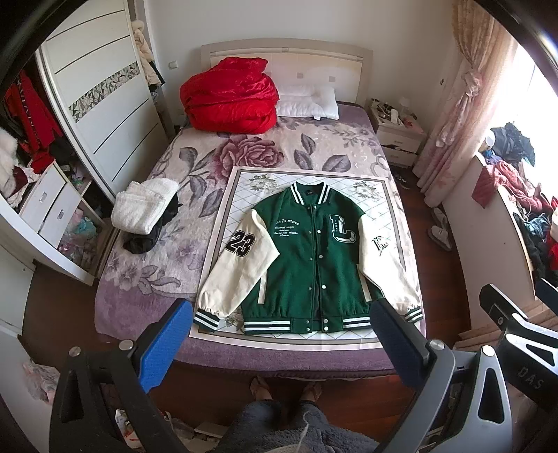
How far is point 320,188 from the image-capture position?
0.981 metres

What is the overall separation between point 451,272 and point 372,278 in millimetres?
1050

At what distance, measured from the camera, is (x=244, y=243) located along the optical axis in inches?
33.28

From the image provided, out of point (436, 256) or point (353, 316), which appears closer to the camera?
point (353, 316)

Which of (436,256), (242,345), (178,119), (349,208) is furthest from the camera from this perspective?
(178,119)

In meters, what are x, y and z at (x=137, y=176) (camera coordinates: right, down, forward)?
(-1.253, -0.514, 1.549)

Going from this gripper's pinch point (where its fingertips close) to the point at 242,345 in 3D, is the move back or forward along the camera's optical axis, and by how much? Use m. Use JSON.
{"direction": "forward", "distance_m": 0.519}

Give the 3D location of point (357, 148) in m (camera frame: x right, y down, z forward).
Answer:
(0.489, -0.541, 1.207)

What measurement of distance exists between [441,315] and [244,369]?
1266 millimetres

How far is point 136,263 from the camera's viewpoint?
803 millimetres

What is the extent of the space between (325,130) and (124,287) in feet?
4.815

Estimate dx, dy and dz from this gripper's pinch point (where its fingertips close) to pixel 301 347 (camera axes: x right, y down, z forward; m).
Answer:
(0.072, 0.340, 0.514)

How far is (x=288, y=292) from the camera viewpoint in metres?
0.729

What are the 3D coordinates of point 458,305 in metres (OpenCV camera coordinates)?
(1.273, 0.502, 1.068)

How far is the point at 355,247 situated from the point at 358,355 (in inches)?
16.69

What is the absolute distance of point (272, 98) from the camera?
1240 mm

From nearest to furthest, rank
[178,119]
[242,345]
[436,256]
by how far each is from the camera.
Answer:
1. [242,345]
2. [436,256]
3. [178,119]

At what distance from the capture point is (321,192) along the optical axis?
3.164 ft

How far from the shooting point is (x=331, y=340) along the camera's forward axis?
65.3 centimetres

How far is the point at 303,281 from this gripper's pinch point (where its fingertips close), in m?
0.647

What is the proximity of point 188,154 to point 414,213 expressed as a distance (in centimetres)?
170.4

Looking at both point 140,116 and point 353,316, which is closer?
point 353,316

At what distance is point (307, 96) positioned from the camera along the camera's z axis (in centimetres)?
141.4

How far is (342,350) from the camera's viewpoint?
634mm

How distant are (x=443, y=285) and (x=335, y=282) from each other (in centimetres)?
104.6

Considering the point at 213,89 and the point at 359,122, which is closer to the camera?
the point at 213,89

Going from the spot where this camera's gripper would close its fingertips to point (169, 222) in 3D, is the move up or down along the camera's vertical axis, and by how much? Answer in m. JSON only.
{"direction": "up", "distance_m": 0.094}
